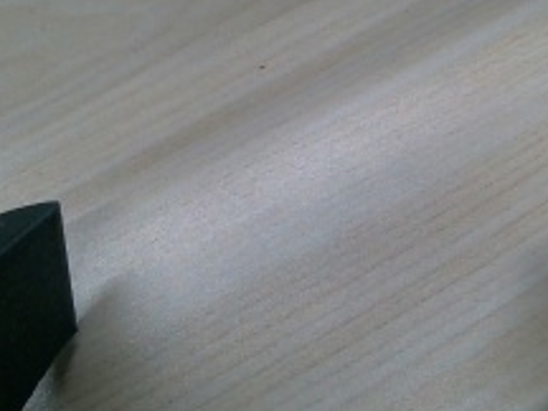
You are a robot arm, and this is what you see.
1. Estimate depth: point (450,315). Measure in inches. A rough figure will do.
5 in
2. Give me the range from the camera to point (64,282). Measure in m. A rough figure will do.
0.10 m
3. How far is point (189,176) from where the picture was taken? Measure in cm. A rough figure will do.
16 cm
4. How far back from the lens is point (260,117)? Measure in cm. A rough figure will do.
17 cm
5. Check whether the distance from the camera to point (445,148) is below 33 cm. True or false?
True
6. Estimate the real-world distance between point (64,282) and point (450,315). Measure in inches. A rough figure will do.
4 in
